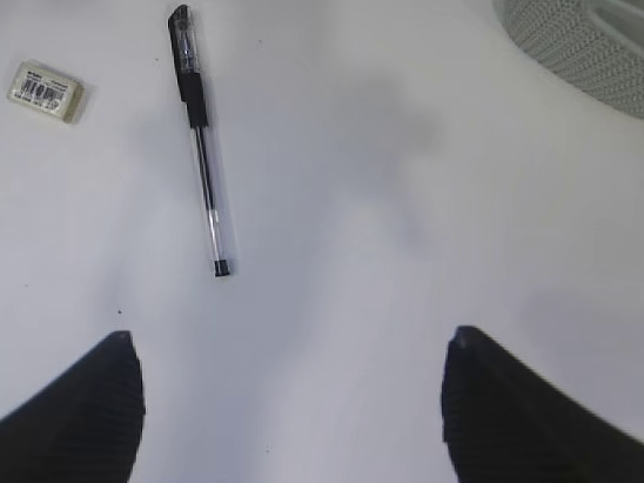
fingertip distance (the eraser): 254 mm
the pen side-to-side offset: 45 mm to the left
